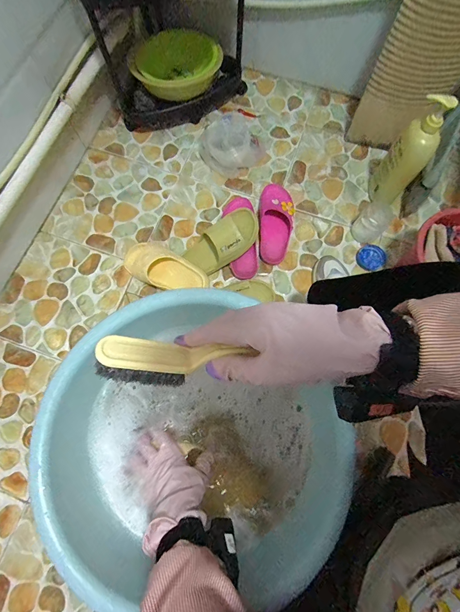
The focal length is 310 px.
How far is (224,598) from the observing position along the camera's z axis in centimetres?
31.1

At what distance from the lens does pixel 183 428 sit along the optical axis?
521 mm

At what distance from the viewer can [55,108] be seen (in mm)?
748

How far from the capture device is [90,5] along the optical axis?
0.62 metres

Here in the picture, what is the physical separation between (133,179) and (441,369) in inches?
34.63

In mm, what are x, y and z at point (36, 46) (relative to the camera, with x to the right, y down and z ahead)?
(-426, -571, 679)

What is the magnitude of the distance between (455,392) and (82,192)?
3.112 ft

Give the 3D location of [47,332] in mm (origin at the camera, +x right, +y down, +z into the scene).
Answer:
(-464, 67, 782)

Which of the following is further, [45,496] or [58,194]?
[58,194]

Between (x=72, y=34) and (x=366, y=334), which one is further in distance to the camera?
(x=72, y=34)

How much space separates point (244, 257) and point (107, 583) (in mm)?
668

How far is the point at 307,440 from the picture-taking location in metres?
0.51

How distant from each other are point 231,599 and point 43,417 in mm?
316

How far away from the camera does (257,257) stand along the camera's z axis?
82.1cm

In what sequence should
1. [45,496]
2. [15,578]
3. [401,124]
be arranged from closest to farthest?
[45,496], [15,578], [401,124]

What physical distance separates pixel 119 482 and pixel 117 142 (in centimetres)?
89.3

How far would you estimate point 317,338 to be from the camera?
267mm

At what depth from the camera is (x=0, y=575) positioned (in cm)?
65.4

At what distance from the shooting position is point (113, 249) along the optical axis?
0.84m

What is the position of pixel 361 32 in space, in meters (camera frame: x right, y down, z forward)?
(0.325, -0.678, 0.764)

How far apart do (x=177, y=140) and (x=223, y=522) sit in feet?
3.10

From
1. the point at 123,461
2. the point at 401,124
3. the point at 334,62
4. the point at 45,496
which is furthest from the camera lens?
the point at 334,62

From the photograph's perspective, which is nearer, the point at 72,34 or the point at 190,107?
the point at 72,34
